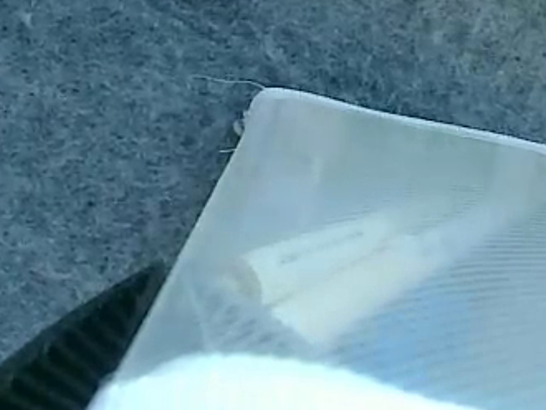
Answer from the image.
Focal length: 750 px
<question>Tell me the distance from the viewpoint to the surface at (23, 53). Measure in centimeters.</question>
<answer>Roughly 22.3 centimeters.</answer>
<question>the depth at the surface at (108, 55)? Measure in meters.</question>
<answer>0.226 meters.</answer>
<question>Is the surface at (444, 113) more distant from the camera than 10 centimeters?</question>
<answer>Yes</answer>
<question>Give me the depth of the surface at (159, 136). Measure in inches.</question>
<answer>That's 9.0 inches.</answer>
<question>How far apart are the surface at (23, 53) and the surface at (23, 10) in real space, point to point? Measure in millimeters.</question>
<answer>13 millimeters</answer>
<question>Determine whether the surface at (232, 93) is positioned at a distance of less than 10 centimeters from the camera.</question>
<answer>No</answer>
